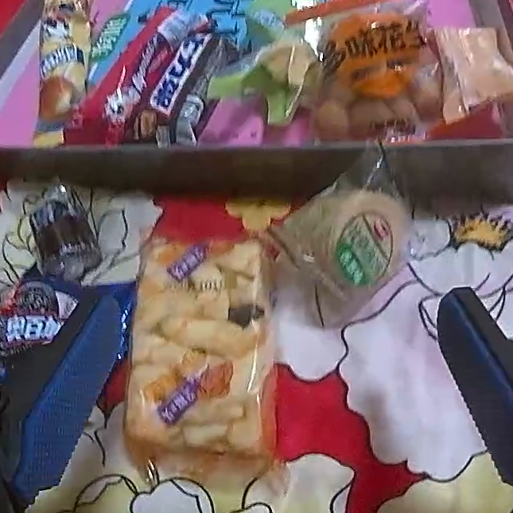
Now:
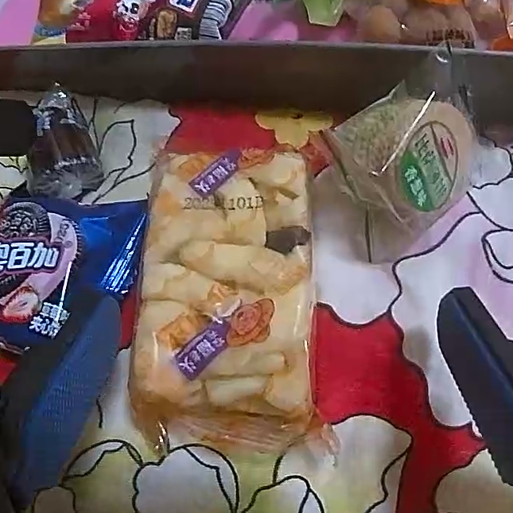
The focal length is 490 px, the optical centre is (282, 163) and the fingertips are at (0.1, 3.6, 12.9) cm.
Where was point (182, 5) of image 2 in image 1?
[160, 106]
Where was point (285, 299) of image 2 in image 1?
[242, 362]
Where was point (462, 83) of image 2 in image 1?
[395, 172]
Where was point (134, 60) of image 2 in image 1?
[121, 160]
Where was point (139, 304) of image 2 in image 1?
[130, 367]
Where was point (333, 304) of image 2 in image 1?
[290, 363]
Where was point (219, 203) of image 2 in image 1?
[191, 285]
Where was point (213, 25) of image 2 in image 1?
[187, 124]
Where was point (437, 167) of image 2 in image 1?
[371, 249]
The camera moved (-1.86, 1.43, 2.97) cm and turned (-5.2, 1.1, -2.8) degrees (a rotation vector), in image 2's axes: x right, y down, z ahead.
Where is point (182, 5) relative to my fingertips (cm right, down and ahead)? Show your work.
Same point in image 1: (160, 106)
Lens distortion: too large to triangulate
Depth by eye ≈ 18.6 cm
Right of the camera ≈ -4.0 cm
Down from the camera ≈ -6.4 cm
From the fingertips = (right, down, depth) - fingertips = (-4.0, -6.4, 18.6) - (0.1, 3.6, 12.9) = (-4.1, -10.0, 5.7) cm
Would the fingertips close on that exact spot? no
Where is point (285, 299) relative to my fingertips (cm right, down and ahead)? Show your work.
Same point in image 1: (242, 362)
Lens distortion: too large to triangulate
Depth by eye ≈ 11.8 cm
Right of the camera = (x - centre x) × depth / focal length = (285 - 282) × 11.8 / 490 = 0.1 cm
Down from the camera = (y - centre y) × depth / focal length = (299 - 163) × 11.8 / 490 = 3.3 cm
From the fingertips = (right, down, depth) - fingertips = (0.1, 3.3, 11.8) - (0.1, 3.6, 12.9) = (0.0, -0.3, -1.1) cm
Would the fingertips close on that exact spot? yes
